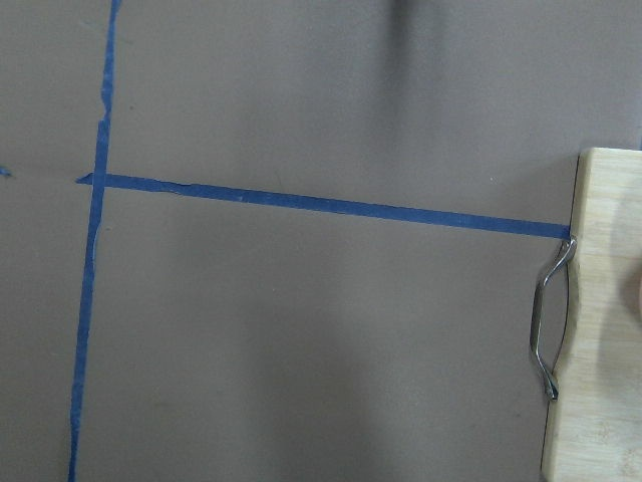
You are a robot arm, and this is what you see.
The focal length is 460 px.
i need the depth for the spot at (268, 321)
It's roughly 0.35 m from the lens.
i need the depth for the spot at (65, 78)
It's roughly 0.36 m from the lens.
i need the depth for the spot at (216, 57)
It's roughly 0.35 m from the lens.
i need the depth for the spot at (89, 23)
It's roughly 0.36 m from the lens.
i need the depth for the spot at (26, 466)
It's roughly 0.38 m from the lens.
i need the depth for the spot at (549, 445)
It's roughly 0.33 m from the lens.
